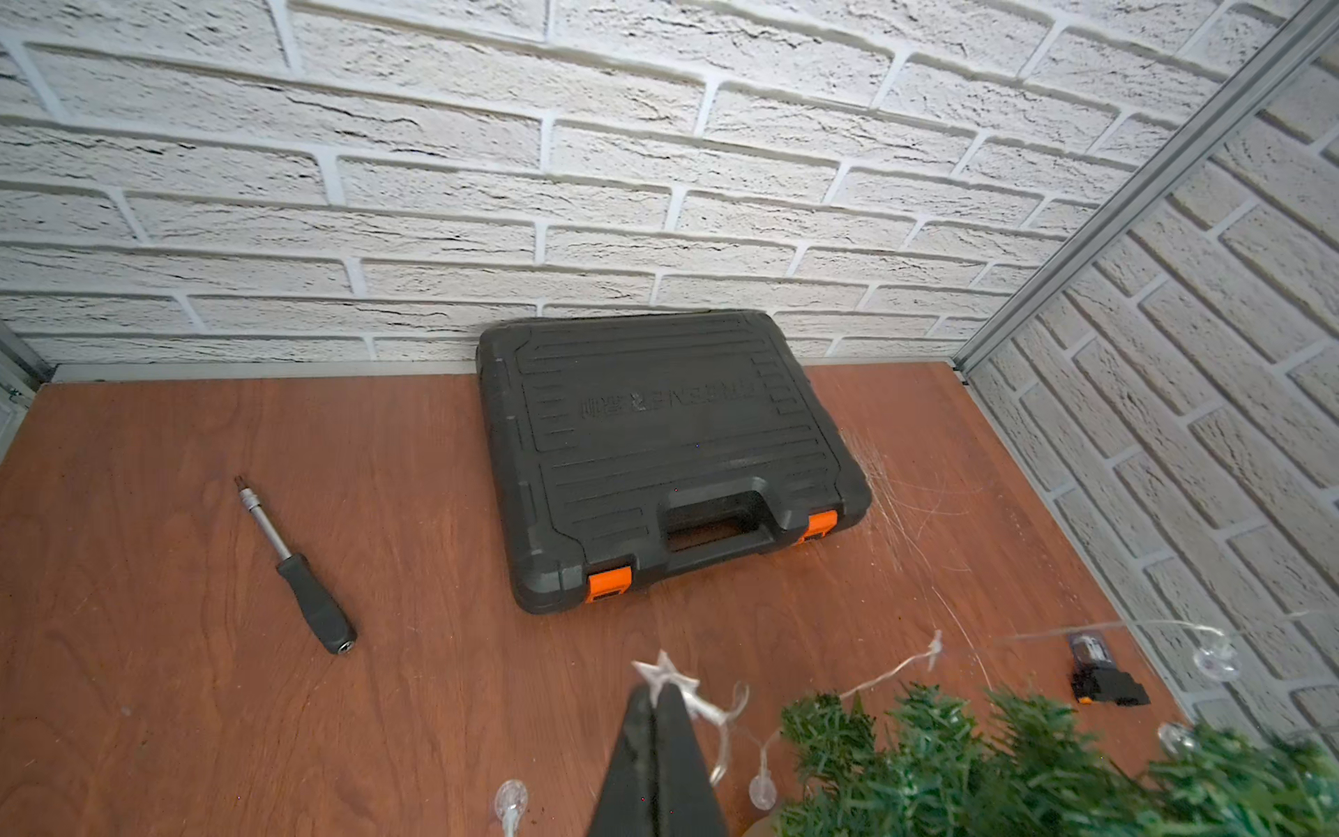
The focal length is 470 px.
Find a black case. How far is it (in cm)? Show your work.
Pixel: (662, 428)
Opposite edges: (627, 316), (699, 567)
Size in pixels = √((699 − 627)² + (567 − 316)²) = 261 px
Real size ≈ 27.3 cm
Distance from the camera = focal length × real size / size in pixels = 470 × 27.3 / 261 = 49.2 cm
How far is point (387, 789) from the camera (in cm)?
33.9
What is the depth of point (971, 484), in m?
0.648
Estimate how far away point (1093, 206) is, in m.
0.611
